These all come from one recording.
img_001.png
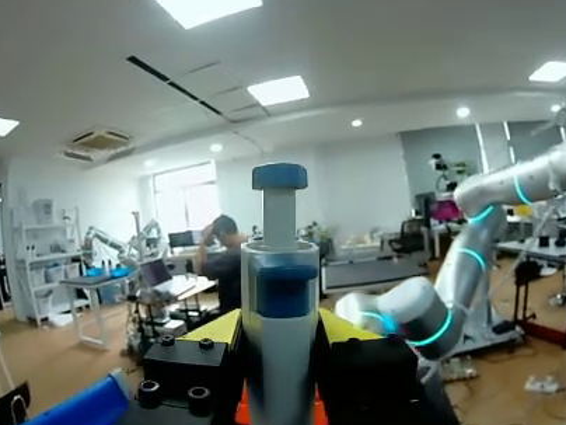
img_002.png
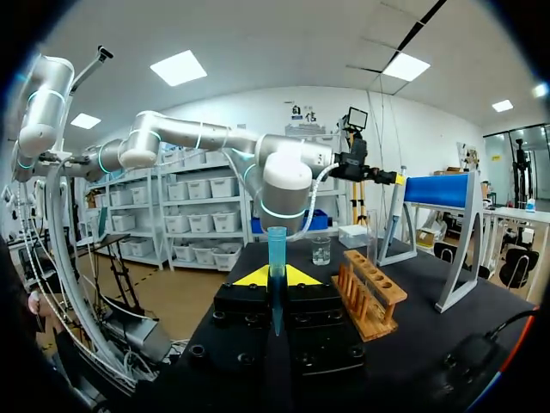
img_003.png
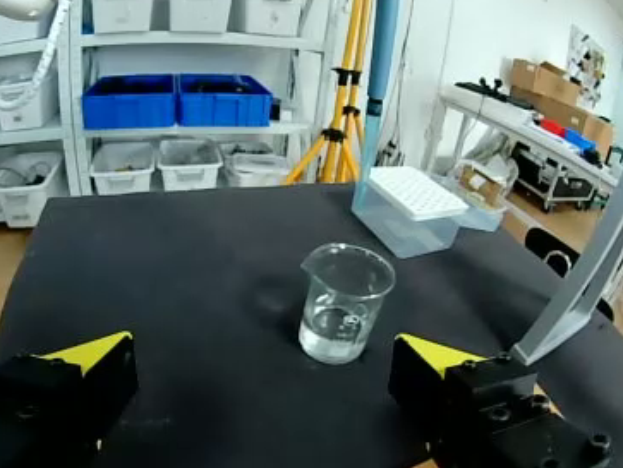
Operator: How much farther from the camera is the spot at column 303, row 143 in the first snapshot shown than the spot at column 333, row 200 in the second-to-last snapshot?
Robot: 2.88 m
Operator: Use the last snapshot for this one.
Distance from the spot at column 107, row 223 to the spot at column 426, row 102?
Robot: 2.69 m
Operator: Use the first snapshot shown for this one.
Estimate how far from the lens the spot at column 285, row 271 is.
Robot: 0.08 m
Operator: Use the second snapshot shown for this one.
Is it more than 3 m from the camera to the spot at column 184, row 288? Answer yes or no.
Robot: no
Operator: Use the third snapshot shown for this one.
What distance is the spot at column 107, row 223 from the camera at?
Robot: 0.40 m
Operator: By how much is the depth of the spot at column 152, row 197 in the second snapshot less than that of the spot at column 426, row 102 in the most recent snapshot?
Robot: 0.40 m
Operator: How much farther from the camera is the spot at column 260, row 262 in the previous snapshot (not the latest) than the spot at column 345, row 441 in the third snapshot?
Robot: 0.40 m
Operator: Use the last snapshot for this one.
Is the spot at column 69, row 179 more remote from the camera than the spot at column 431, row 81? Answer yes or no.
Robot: no
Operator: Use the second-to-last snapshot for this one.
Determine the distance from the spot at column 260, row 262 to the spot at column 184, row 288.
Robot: 1.60 m
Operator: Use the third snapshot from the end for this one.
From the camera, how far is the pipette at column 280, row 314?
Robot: 0.08 m
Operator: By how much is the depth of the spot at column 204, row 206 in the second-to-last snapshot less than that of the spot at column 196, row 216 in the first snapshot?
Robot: 3.35 m
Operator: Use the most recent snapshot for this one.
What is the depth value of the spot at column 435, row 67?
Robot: 2.46 m
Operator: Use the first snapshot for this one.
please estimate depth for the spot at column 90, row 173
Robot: 4.71 m
